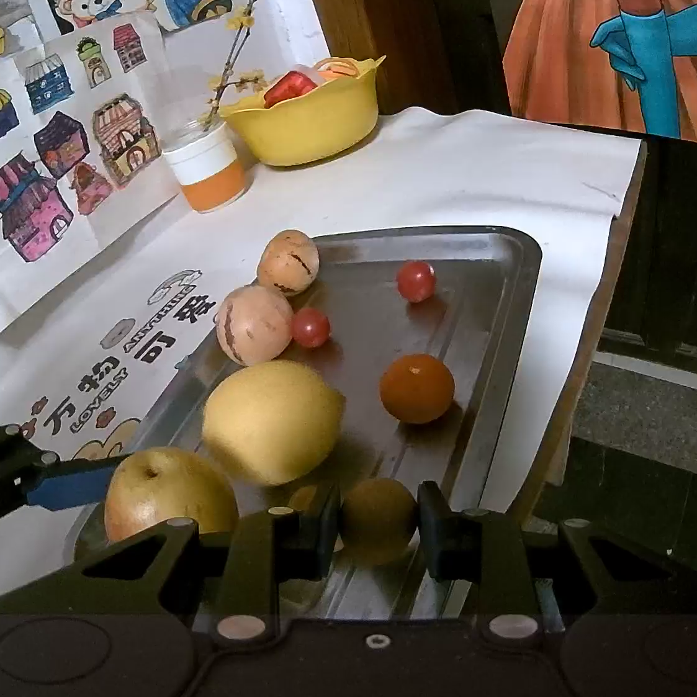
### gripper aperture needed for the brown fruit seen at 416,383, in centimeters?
3.4

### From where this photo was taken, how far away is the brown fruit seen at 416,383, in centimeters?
20.3

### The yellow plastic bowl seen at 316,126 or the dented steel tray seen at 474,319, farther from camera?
yellow plastic bowl

